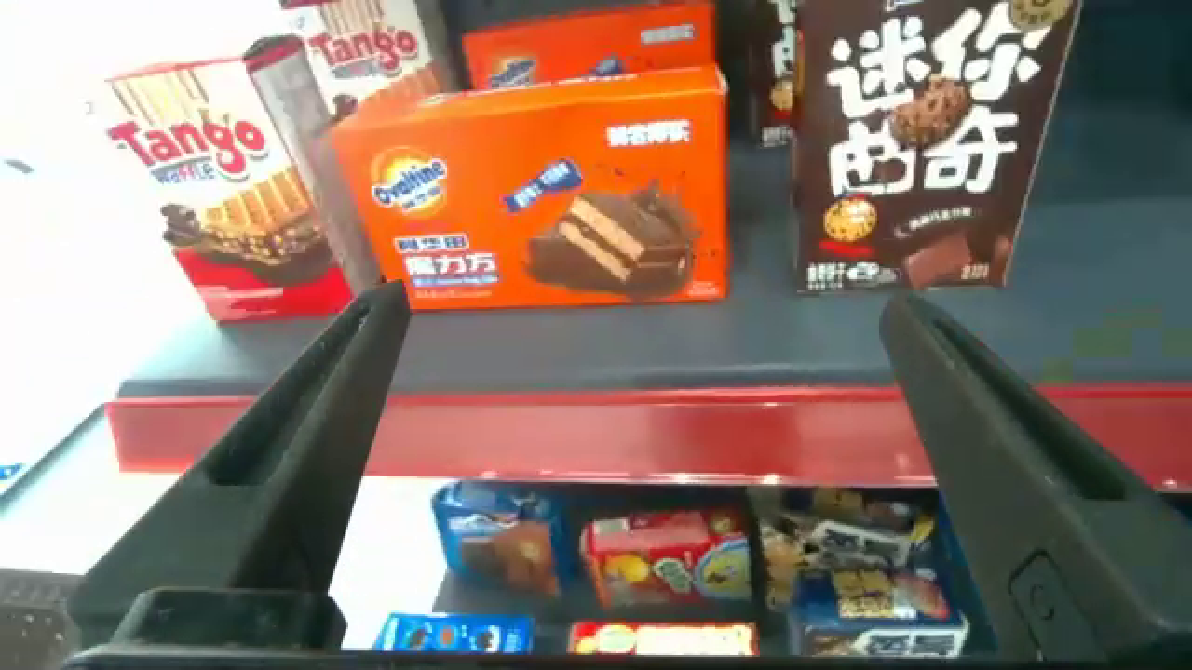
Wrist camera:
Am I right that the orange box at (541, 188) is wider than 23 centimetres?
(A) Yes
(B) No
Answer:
B
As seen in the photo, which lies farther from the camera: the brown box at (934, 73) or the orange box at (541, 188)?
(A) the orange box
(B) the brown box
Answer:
A
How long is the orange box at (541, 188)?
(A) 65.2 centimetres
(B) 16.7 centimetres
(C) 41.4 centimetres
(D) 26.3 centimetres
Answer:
B
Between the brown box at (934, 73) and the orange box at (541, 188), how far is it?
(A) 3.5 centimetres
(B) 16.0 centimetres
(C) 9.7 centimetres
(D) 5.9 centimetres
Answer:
B
